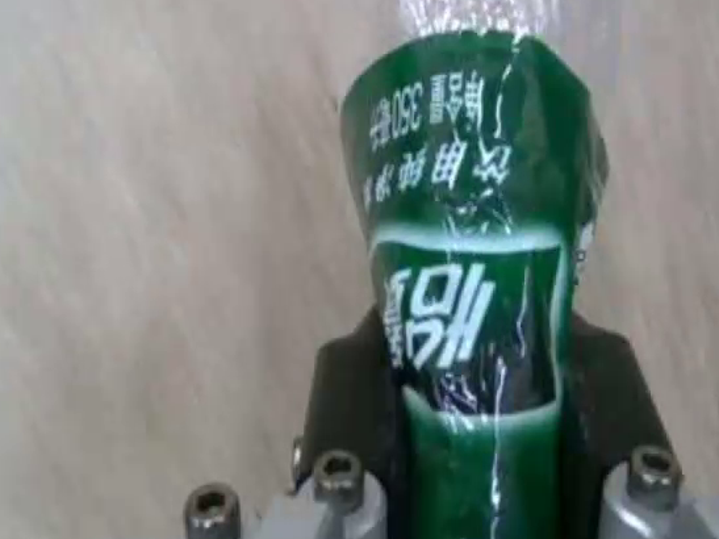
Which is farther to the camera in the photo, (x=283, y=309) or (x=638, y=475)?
(x=283, y=309)

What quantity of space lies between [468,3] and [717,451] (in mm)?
119

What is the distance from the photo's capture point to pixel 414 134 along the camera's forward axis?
0.11 m

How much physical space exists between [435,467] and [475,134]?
4.0cm

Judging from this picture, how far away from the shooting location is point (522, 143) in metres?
0.10

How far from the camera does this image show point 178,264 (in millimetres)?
186

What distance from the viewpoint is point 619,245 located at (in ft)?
0.60

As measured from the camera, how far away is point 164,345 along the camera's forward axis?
7.05 inches

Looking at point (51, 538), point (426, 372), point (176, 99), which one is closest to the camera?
point (426, 372)

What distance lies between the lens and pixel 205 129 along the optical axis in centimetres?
19.9

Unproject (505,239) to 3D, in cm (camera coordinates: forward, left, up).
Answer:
(10.0, -2.3, 0.3)

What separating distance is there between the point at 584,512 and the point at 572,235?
0.03 meters

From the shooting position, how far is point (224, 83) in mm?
203

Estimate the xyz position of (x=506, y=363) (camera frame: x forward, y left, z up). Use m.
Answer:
(0.099, -0.023, -0.011)

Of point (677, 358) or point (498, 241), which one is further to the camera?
point (677, 358)

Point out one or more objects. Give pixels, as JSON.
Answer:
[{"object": "clear plastic bottle", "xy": [479, 166]}]

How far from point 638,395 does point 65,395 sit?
0.15 meters

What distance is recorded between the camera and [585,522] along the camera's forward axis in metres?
0.09
